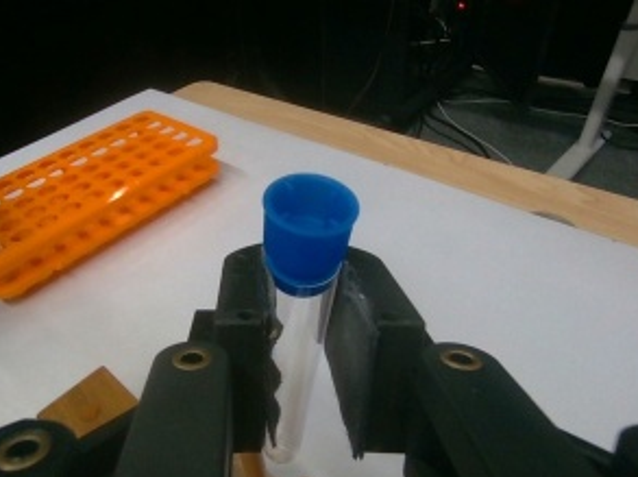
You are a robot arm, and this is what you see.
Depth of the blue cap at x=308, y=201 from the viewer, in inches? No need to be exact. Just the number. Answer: 3
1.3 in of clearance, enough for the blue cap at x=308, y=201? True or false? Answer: true
